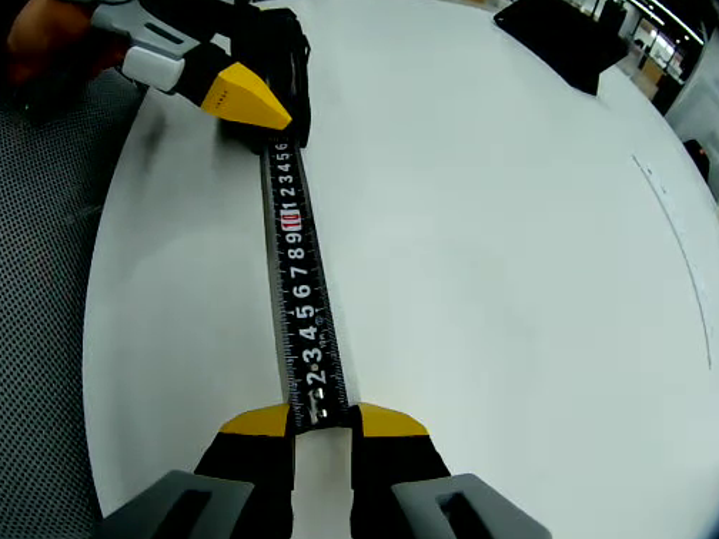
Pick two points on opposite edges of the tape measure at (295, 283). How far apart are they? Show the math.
Real size ~ 2.3 cm
Edge pixels: (272, 288), (324, 278)
Apparent size = sqrt((324 - 272)**2 + (288 - 278)**2) = 53 px
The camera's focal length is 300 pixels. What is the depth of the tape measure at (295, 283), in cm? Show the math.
Distance = focal length * real size / apparent size = 300 * 2.3 / 53 = 13.0 cm
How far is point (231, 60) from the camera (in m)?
0.14
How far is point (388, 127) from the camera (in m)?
0.20
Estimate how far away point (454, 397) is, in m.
0.12
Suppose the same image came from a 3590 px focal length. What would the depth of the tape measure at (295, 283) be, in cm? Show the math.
Distance = focal length * real size / apparent size = 3590 * 2.3 / 53 = 155.8 cm
